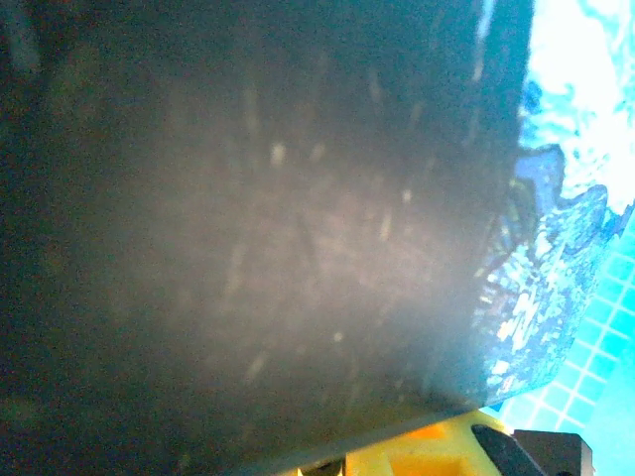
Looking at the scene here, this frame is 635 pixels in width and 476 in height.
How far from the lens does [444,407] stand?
63 millimetres

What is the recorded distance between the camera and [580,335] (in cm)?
59.5

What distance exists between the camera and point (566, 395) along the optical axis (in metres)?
0.584

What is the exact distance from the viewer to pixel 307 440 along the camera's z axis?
49 millimetres

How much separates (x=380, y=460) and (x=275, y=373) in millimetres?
26

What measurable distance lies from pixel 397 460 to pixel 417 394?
10 millimetres

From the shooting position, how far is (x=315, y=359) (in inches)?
1.77

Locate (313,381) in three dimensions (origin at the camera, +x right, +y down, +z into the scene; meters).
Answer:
(-0.001, 0.017, 0.046)

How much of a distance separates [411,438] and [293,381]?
0.025 meters

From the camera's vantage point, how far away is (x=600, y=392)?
1.884ft

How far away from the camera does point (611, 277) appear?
0.600 m

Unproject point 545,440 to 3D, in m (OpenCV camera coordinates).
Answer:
(0.076, 0.068, 0.127)

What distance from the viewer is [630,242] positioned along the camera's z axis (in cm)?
60.1

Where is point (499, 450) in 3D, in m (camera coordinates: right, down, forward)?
(0.026, 0.030, 0.054)

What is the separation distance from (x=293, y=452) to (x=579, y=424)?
705mm

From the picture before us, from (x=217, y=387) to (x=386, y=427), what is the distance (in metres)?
0.029

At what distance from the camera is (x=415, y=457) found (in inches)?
2.24
